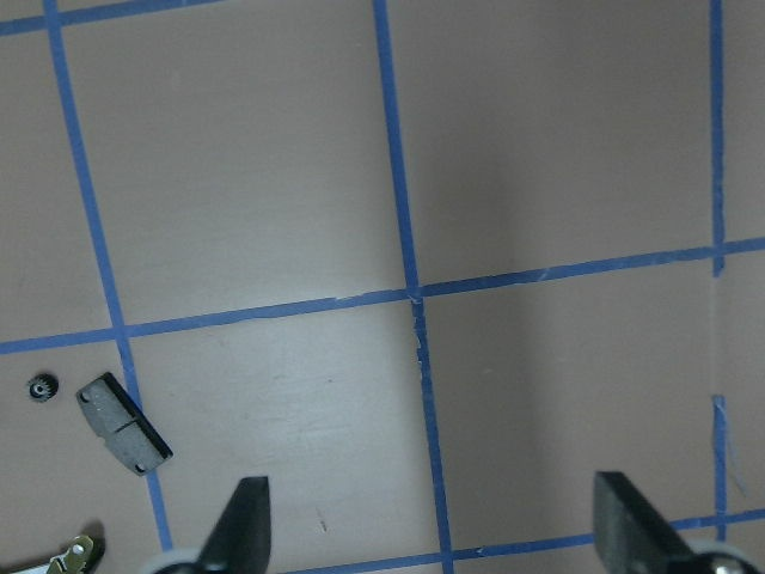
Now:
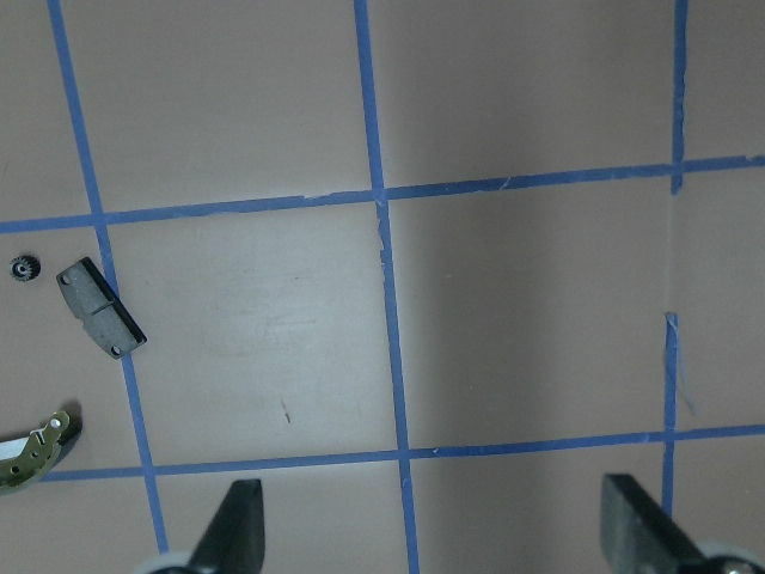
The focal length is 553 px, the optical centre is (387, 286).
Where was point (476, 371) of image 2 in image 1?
[521, 466]
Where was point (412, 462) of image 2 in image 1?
[456, 563]
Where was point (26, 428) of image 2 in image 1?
[45, 554]
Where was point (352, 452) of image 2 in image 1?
[394, 557]
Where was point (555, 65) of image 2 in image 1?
[589, 154]
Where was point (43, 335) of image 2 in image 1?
[62, 454]
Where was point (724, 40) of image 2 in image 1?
[760, 122]
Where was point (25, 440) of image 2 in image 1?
[46, 568]
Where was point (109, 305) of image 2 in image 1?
[133, 422]
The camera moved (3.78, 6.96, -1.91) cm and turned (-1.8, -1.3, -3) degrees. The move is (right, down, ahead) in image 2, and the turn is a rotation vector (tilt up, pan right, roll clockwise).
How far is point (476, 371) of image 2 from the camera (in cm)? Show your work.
Match in image 1: (521, 466)
Lens distortion: small
Without the rotation = (521, 466) rotated by (1.8, 1.3, 3) degrees = (524, 455)
Disparity in y = 455 − 371 = 84 px
Pixels from centre = 455 − 286 = 169 px
Depth = (focal length × move down − pixels from centre × move ahead) / disparity = (553 × 6.96 − 169 × (-1.91)) / 84 = (3848.88 − (-322.79)) / 84 = 4171.67 / 84 = 49.7 cm
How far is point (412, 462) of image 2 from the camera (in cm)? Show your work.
Match in image 1: (456, 563)
Lens distortion: small
Without the rotation = (456, 563) rotated by (1.8, 1.3, 3) degrees = (454, 546)
Disparity in y = 546 − 462 = 84 px
Pixels from centre = 546 − 286 = 260 px
Depth = (focal length × move down − pixels from centre × move ahead) / disparity = (553 × 6.96 − 260 × (-1.91)) / 84 = (3848.88 − (-496.6)) / 84 = 4345.48 / 84 = 51.7 cm
